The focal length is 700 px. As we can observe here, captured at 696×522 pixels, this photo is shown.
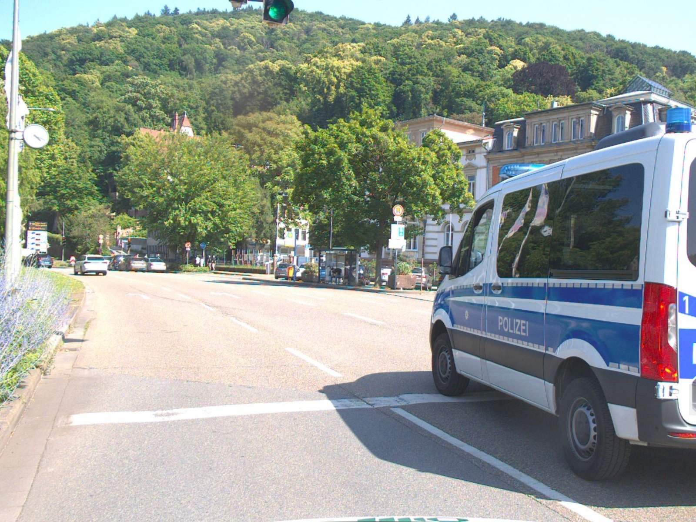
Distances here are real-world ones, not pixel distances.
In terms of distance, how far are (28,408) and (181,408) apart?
160 centimetres

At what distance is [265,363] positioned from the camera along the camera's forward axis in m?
10.4

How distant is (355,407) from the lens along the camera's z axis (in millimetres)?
7565

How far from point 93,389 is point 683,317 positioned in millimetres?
6739

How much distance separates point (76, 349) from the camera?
1215cm

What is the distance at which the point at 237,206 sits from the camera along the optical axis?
243 ft

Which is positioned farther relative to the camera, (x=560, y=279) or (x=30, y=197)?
(x=30, y=197)

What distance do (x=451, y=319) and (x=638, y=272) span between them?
356 centimetres

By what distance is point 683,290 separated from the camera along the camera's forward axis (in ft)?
13.8

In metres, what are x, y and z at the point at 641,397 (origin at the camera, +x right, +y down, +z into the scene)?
(1.84, 0.82, 4.33)

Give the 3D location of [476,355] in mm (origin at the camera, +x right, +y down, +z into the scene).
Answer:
(1320, 923, 7157)

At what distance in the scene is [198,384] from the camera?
8814 millimetres

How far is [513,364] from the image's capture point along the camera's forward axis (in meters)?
6.22

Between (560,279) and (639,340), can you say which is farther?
(560,279)

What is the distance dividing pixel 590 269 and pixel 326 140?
35.4 metres

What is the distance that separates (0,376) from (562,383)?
4296 mm

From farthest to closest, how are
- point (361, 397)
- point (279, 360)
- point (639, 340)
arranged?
1. point (279, 360)
2. point (361, 397)
3. point (639, 340)

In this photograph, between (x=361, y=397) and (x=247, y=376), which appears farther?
(x=247, y=376)

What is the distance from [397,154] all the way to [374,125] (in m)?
4.03

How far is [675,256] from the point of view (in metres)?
4.14

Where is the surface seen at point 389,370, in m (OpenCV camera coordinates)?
(0.58, 1.48, 9.95)

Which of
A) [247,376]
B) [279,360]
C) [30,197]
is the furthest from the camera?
[30,197]

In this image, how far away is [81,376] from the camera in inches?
373
